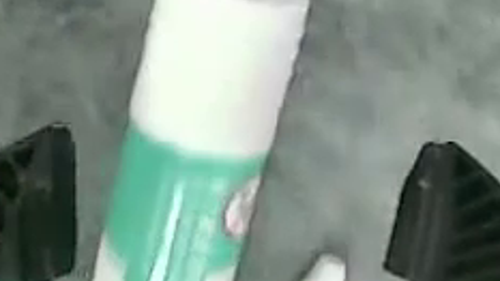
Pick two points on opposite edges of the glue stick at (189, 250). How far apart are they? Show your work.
Real size ≈ 1.8 cm
Edges: (103, 230), (236, 262)
Size in pixels = √((236 − 103)² + (262 − 230)²) = 137 px
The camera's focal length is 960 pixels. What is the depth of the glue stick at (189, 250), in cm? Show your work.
Distance = focal length × real size / size in pixels = 960 × 1.8 / 137 = 12.6 cm
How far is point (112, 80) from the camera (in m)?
0.140
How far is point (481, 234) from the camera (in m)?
0.108
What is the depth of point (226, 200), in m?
0.125
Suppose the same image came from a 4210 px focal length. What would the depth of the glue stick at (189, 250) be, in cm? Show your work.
Distance = focal length × real size / size in pixels = 4210 × 1.8 / 137 = 55.3 cm
